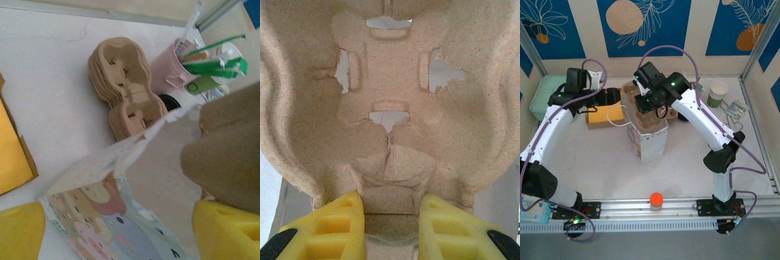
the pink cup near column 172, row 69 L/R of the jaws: Right
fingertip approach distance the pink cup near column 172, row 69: 0.388 meters
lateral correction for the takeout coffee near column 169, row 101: Right
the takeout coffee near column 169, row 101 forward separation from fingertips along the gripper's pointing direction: 0.407 meters
